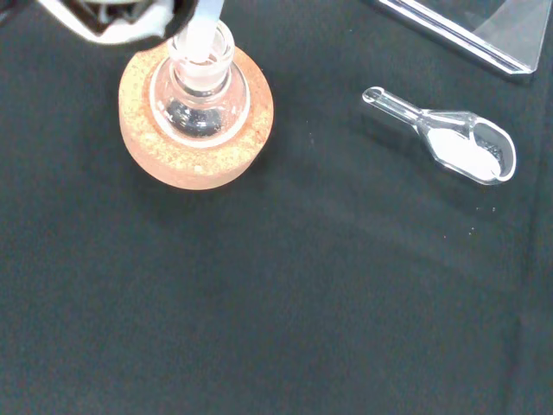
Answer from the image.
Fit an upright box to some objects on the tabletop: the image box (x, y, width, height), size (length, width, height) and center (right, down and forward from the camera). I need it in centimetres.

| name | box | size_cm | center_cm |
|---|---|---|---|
| clear glass scoop | [363, 86, 153, 99] | [10.5, 3.0, 2.5] | [10.2, -4.4, 33.0] |

